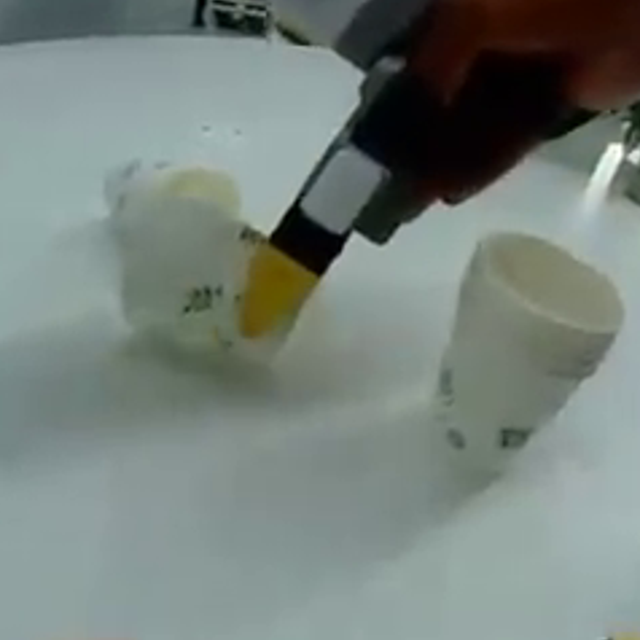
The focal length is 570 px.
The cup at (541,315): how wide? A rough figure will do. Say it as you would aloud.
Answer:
Six centimetres
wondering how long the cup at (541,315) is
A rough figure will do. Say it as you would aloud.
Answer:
Eleven centimetres
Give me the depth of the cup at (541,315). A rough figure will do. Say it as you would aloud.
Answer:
Twenty-one centimetres
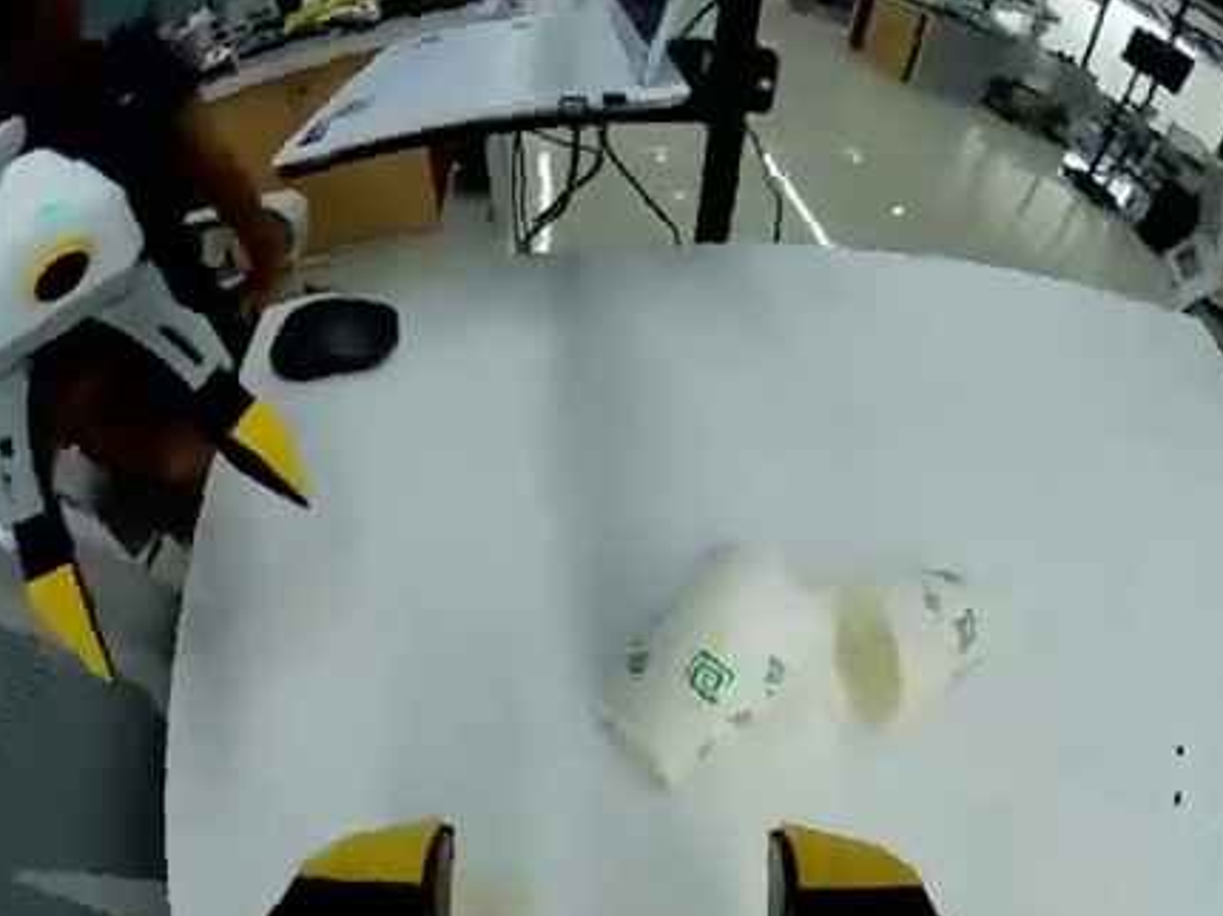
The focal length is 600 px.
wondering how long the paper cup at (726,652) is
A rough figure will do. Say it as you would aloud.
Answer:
Nine centimetres
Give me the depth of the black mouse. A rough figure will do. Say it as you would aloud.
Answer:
Thirty-six centimetres
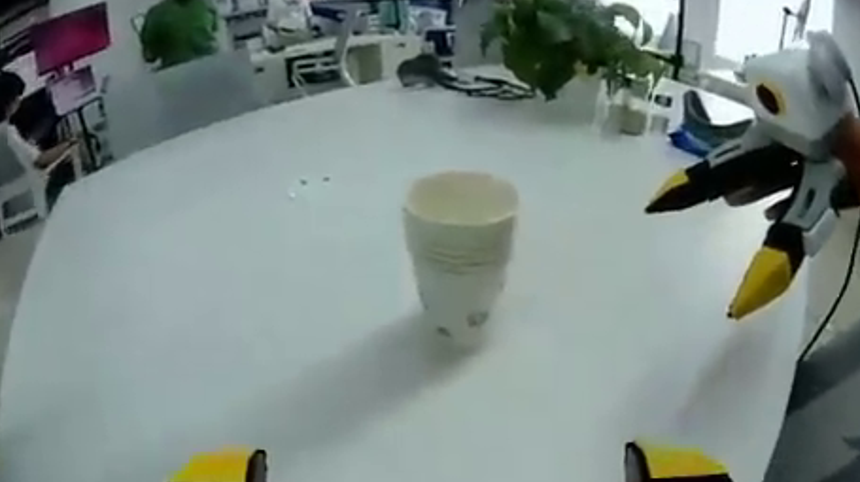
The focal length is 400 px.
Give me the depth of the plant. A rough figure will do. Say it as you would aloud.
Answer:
Sixty-six centimetres
